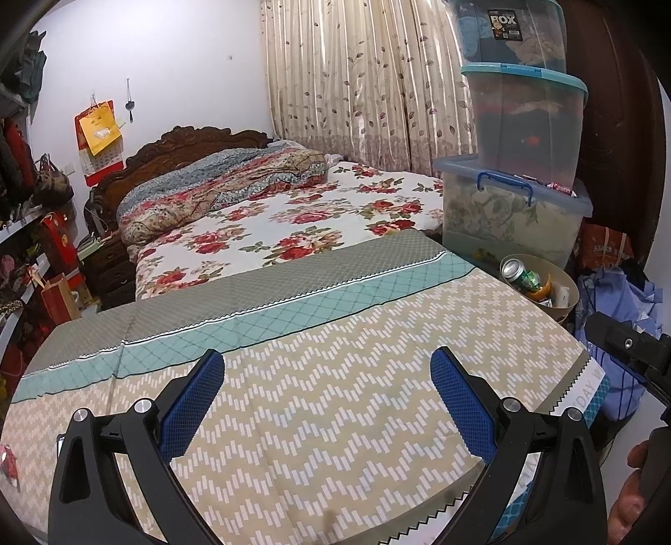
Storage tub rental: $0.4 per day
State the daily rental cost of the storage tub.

$0.4 per day

I need to know: is the bed @ x=294, y=218 over 2.1 m from the camera? Yes or no?

No

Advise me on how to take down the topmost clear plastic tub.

Hold both sides, keep it level

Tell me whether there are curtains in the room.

Yes, patterned curtains hang at the back of the room.

depth from camera for pixel x=311, y=203

1.20 m

How far does the camera sit from pixel x=360, y=238?

0.78 m

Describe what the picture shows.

A bedroom with a flower-print bed by patterned curtains, a large patterned cloth surface in front, stacked clear plastic tubs on the right, and black gripper jaws with blue pads in the foreground.

I'm trying to tell which is farther from the camera, pixel x=207, y=133 or pixel x=376, y=93.

Pixel x=207, y=133

